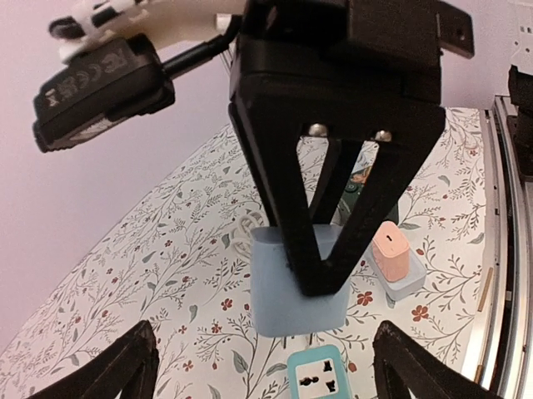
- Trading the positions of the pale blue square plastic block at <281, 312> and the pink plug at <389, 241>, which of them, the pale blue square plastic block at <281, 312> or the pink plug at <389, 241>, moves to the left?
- The pink plug
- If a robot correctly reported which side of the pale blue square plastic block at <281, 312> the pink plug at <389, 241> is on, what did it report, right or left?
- Right
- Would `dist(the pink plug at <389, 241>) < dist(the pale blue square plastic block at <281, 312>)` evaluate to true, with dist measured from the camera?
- No
